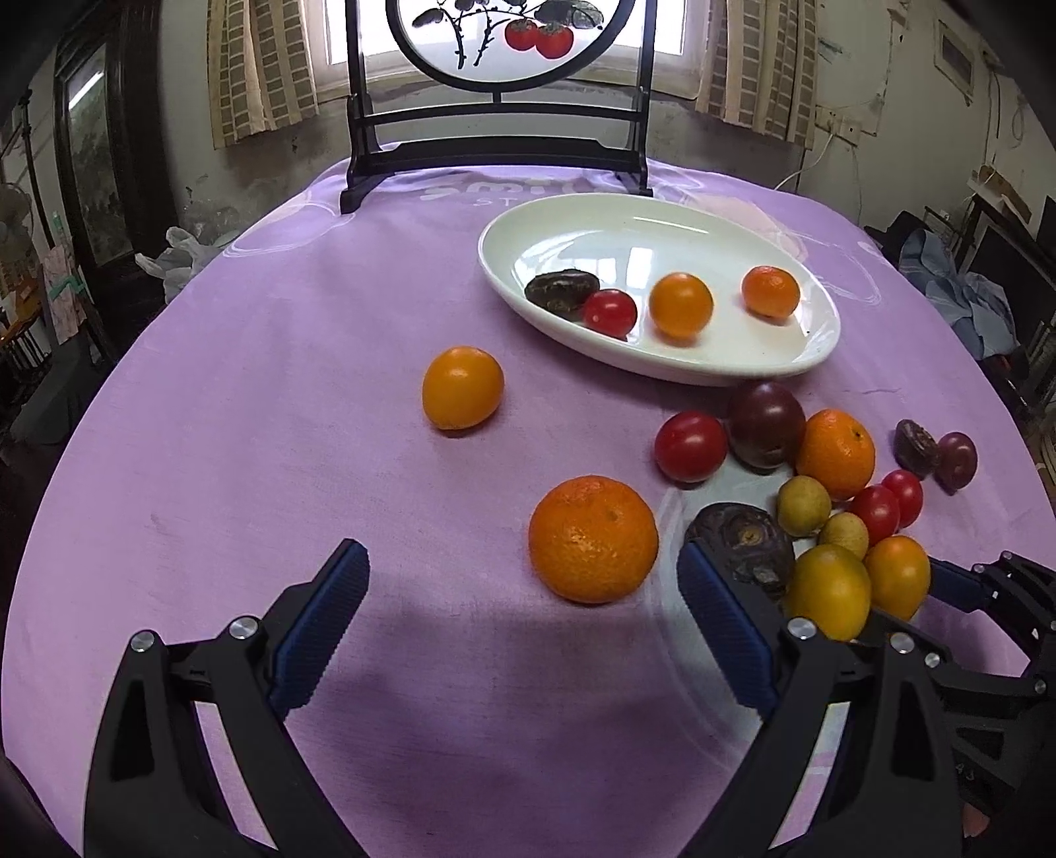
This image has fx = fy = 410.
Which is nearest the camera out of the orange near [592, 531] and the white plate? orange
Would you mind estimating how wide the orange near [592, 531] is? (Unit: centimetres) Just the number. 4.2
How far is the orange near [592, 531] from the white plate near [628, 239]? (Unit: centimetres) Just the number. 27.6
